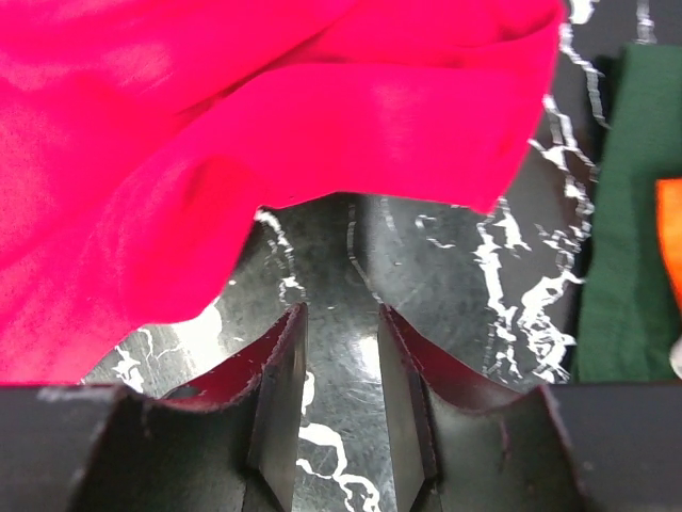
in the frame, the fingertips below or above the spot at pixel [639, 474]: above
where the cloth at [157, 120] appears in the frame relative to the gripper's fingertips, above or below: above
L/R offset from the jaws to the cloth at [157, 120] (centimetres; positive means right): -8
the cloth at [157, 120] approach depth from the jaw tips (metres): 0.08
